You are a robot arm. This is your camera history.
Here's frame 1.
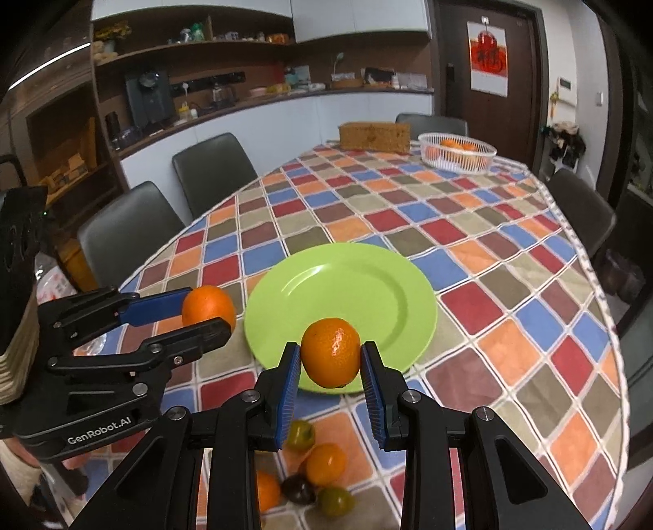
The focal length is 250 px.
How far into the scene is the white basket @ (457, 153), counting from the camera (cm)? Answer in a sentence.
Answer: The white basket @ (457, 153) is at a depth of 56.8 centimetres.
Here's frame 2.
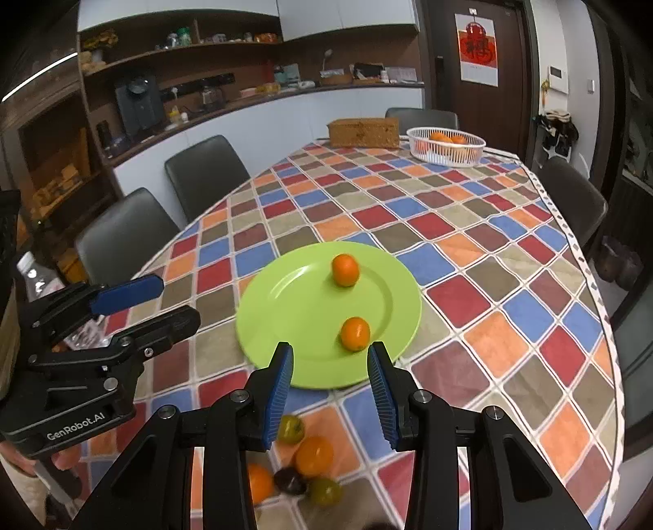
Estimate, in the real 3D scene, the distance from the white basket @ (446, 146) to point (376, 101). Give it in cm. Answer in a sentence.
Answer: The vector from the white basket @ (446, 146) to point (376, 101) has a length of 130.2 centimetres.
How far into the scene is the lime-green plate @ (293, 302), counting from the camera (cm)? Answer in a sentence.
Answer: The depth of the lime-green plate @ (293, 302) is 31.6 centimetres.
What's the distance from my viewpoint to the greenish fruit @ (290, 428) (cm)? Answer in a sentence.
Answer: The distance from the camera to the greenish fruit @ (290, 428) is 18.7 centimetres.
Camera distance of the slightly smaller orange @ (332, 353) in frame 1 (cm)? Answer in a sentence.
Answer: The slightly smaller orange @ (332, 353) in frame 1 lies at roughly 10.5 centimetres from the camera.
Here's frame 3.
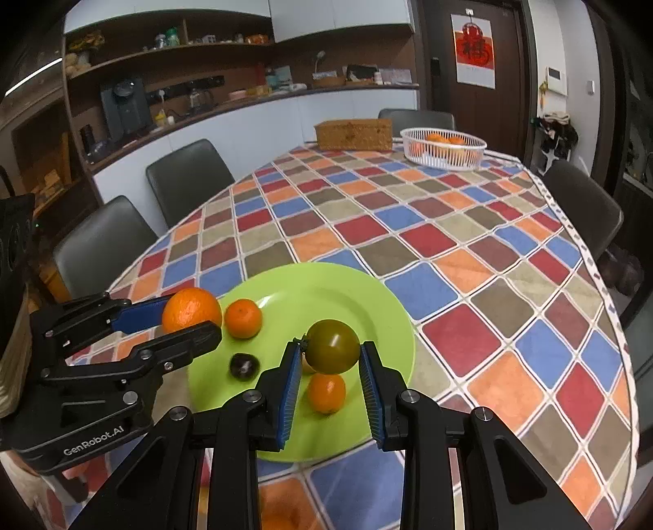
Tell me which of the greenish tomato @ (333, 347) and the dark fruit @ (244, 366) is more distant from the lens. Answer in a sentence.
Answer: Between the greenish tomato @ (333, 347) and the dark fruit @ (244, 366), the one lying at greater depth is the dark fruit.
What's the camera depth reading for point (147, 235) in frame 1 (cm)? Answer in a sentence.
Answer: Seen from the camera, point (147, 235) in frame 1 lies at a depth of 69.6 centimetres.
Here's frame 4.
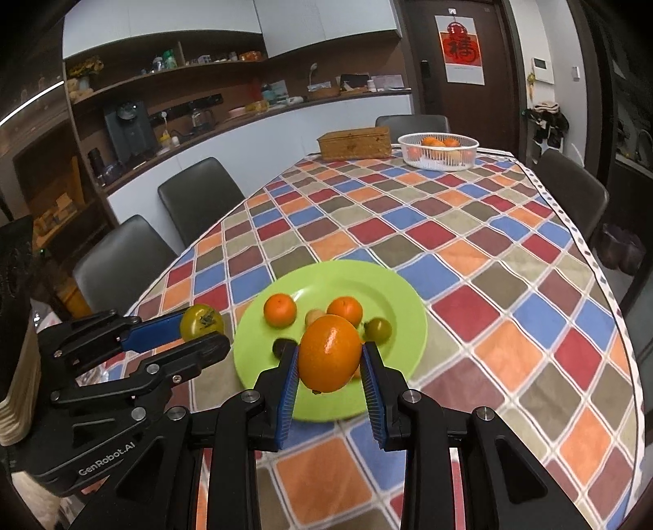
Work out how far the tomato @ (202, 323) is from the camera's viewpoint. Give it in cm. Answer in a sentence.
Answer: The estimated depth of the tomato @ (202, 323) from the camera is 13.2 centimetres.
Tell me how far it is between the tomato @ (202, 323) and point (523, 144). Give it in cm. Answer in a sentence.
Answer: The distance of the tomato @ (202, 323) from point (523, 144) is about 236.3 centimetres.
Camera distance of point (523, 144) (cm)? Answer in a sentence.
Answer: From where the picture was taken, point (523, 144) is about 137.3 centimetres away.
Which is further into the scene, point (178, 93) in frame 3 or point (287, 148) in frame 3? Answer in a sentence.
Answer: Ranking point (178, 93) in frame 3 and point (287, 148) in frame 3 by depth, the farther comes out as point (287, 148) in frame 3.
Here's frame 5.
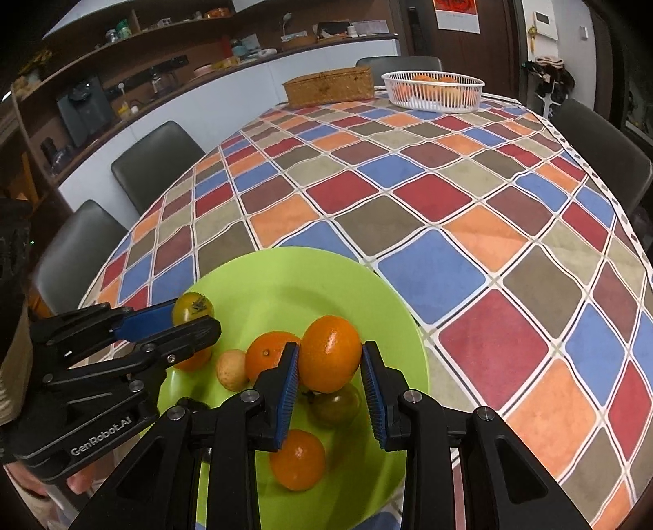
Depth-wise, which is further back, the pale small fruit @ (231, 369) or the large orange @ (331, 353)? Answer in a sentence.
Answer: Depth comparison of the pale small fruit @ (231, 369) and the large orange @ (331, 353): the farther is the pale small fruit.
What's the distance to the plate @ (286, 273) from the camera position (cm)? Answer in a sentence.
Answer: The depth of the plate @ (286, 273) is 19.6 centimetres.
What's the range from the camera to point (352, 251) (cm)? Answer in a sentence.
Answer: The range from the camera to point (352, 251) is 21.7 centimetres.
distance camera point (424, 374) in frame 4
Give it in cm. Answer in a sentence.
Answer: The camera sees point (424, 374) in frame 4 at a depth of 22.5 centimetres.
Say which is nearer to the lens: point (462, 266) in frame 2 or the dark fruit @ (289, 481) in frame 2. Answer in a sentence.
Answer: Between point (462, 266) in frame 2 and the dark fruit @ (289, 481) in frame 2, the lens is nearest to the dark fruit @ (289, 481) in frame 2.
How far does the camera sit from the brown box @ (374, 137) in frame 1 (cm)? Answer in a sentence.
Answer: The estimated depth of the brown box @ (374, 137) in frame 1 from the camera is 77.4 centimetres.
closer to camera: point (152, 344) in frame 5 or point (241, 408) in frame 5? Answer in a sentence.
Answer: Measured from the camera, the closer of point (152, 344) in frame 5 and point (241, 408) in frame 5 is point (241, 408) in frame 5.
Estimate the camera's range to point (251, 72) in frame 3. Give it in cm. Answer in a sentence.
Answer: Point (251, 72) in frame 3 is at a depth of 150.4 centimetres.
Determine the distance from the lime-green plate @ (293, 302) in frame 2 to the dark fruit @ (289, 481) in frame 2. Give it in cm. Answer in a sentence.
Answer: distance from the lime-green plate @ (293, 302) in frame 2 to the dark fruit @ (289, 481) in frame 2 is roughly 21.2 centimetres
